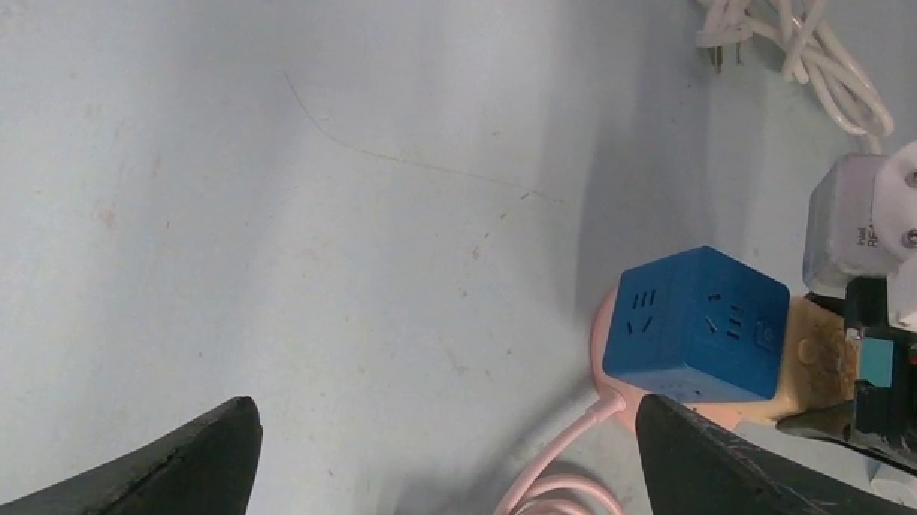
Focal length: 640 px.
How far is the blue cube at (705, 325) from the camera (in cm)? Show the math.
Actual size ≈ 8.1 cm
Endpoints: (614, 307), (783, 342)
Size in pixels = √((783 − 614)² + (342 − 307)²) = 173 px
Depth = focal length × actual size / size in pixels = 640 × 8.1 / 173 = 30.0 cm
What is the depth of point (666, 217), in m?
0.398
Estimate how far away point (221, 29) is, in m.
0.297
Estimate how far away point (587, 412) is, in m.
0.345
